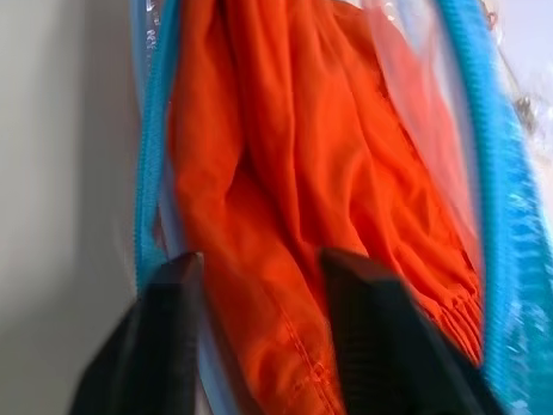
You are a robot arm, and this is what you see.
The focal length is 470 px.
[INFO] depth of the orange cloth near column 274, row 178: 12.8 cm.
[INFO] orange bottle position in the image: Not in the image.
